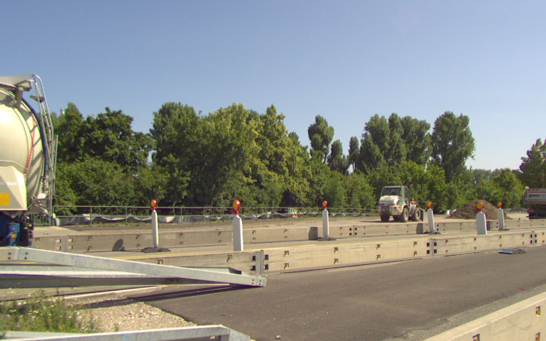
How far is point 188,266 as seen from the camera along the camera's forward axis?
691 cm

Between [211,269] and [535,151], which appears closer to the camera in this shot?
[211,269]

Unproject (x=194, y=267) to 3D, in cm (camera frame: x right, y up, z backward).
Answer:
(-125, -148, -689)

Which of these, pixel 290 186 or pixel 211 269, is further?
pixel 290 186

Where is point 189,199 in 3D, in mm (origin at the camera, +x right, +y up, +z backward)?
(-5665, -1865, -29530)

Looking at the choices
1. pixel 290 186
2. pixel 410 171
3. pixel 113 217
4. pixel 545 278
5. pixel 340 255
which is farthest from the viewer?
pixel 410 171

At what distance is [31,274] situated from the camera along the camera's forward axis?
5.49 metres

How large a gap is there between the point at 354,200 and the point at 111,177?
30.7m

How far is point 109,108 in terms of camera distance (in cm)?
3304

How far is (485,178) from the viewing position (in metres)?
69.0

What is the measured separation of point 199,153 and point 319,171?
66.5 ft

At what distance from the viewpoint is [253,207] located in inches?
1398

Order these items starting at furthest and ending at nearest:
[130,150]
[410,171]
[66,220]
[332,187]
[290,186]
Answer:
1. [410,171]
2. [332,187]
3. [290,186]
4. [130,150]
5. [66,220]

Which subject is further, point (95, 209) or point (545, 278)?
point (95, 209)

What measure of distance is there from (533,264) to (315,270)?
5.45m

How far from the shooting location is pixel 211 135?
30.0 meters

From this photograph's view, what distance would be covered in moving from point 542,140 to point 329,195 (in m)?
55.2

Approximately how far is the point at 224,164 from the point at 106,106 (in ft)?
34.2

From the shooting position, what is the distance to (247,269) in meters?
9.04

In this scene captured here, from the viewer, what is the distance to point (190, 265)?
7.29 meters

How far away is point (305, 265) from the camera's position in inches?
392

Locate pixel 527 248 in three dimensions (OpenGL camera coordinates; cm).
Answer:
(843, -250, -1521)

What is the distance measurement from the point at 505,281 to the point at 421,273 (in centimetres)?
158
